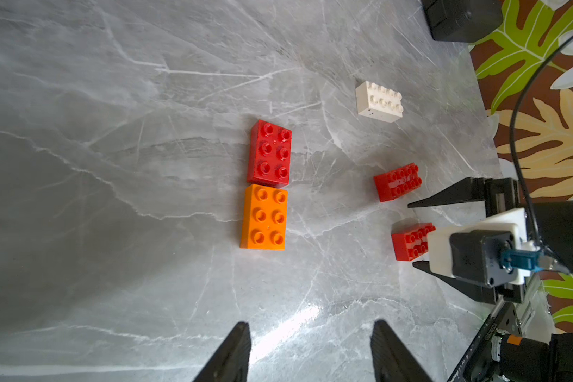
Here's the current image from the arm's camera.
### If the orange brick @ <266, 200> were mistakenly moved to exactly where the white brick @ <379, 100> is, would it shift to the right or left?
right

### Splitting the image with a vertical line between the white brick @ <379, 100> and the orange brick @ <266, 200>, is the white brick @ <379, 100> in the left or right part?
right

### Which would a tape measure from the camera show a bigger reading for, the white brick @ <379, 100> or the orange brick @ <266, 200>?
the white brick

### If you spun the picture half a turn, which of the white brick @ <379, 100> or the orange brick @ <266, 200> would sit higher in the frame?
the orange brick

